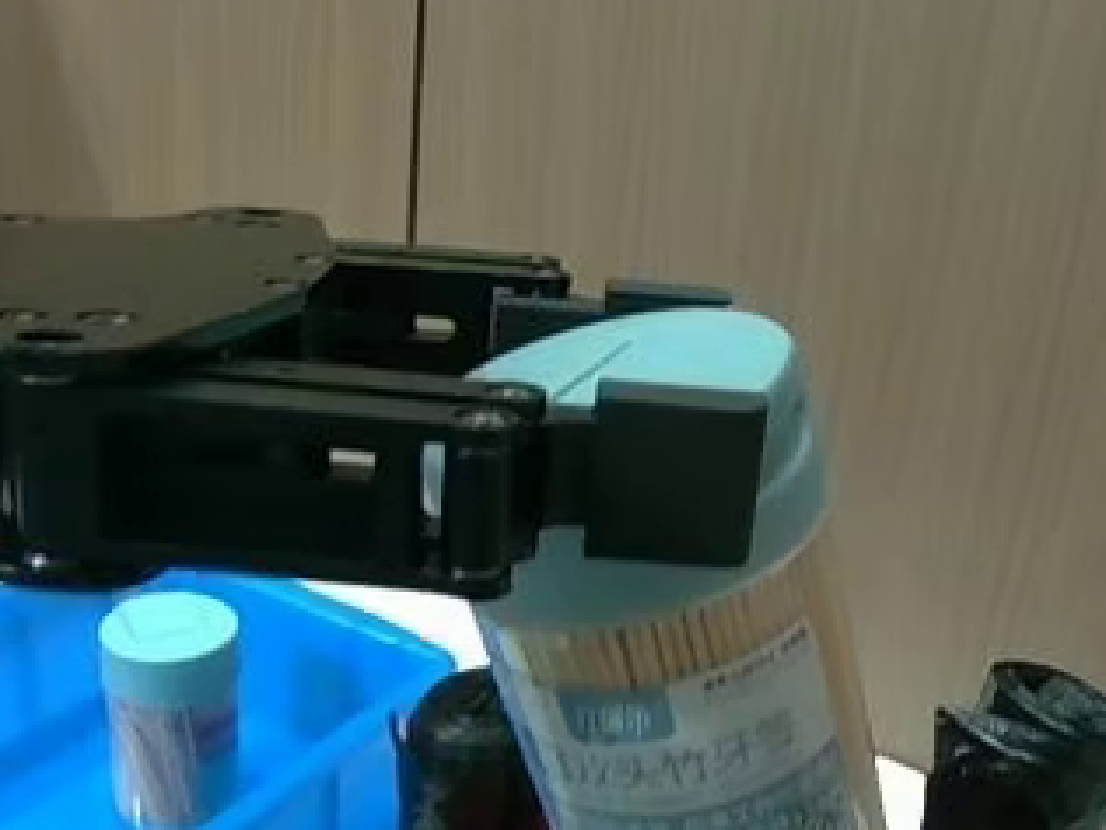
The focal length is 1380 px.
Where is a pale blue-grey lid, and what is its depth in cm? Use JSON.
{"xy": [166, 639], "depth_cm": 50.2}
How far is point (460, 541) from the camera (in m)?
0.129
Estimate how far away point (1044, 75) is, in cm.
51.2
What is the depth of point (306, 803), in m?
0.475
